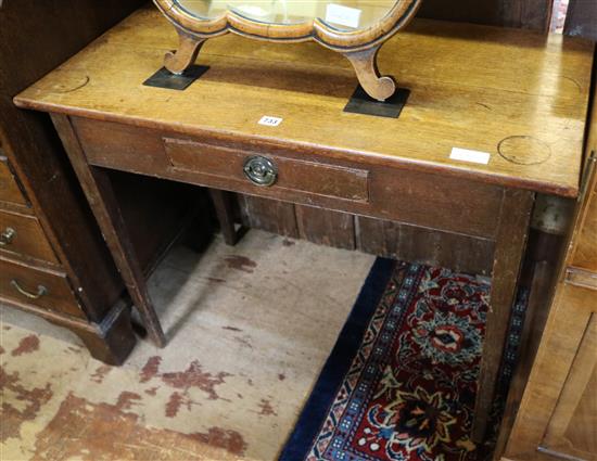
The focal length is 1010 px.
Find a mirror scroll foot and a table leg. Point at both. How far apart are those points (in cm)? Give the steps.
Mirror scroll foot: at (371, 74), depth ≈ 179.8 cm
Table leg: at (500, 297), depth ≈ 182.8 cm
Difference across the image ≈ 46.6 cm
Depth difference = 182.8 - 179.8 = 3.0 cm
Straight-line distance = √(difference across the image² + depth difference²) = √(46.6² + 3.0²) = 46.7 cm
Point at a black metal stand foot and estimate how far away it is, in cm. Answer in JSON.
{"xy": [175, 79], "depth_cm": 192.7}
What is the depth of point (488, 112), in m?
1.764
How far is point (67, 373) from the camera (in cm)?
246.2
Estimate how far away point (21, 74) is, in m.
1.933
